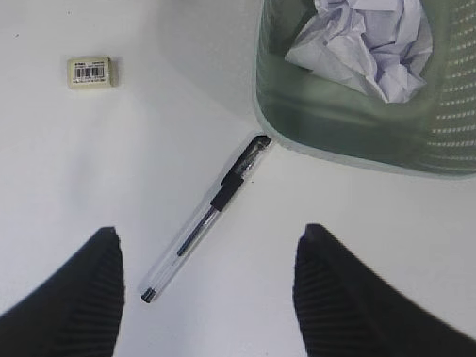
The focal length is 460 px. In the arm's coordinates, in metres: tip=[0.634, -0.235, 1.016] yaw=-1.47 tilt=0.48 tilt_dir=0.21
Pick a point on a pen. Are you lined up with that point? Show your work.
Pen: pixel (190, 237)
Where the gripper would land: (217, 191)
Gap right in the image ≈ -0.020 m
Gap up in the image ≈ -0.034 m
Image right, in the arm's axes = (cos(yaw), sin(yaw)) = (cos(-1.47), sin(-1.47)) = (0.101, -0.995)
Image up, in the arm's axes = (-sin(yaw), cos(yaw)) = (0.995, 0.101)
Move = gap right · image right + gap up · image up = -0.020 · (0.101, -0.995) + (-0.034) · (0.995, 0.101) = (-0.036, 0.016) m
Target = tip + move = (0.634, -0.235) + (-0.036, 0.016) = (0.598, -0.219) m
Distance to move = √((-0.036)² + 0.016²) = 0.039 m
Lined up (within 0.02 m)? 0.039 ≥ 0.02, so no
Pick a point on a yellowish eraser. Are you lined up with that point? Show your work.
Yellowish eraser: pixel (90, 73)
Where the gripper would land: (217, 191)
Gap right in the image ≈ -0.096 m
Gap up in the image ≈ 0.091 m
Image right, in the arm's axes = (cos(yaw), sin(yaw)) = (cos(-1.47), sin(-1.47)) = (0.101, -0.995)
Image up, in the arm's axes = (-sin(yaw), cos(yaw)) = (0.995, 0.101)
Move = gap right · image right + gap up · image up = -0.096 · (0.101, -0.995) + 0.091 · (0.995, 0.101) = (0.081, 0.105) m
Target = tip + move = (0.634, -0.235) + (0.081, 0.105) = (0.715, -0.130) m
Distance to move = √(0.081² + 0.105²) = 0.133 m
Lined up (within 0.02 m)? 0.133 ≥ 0.02, so no
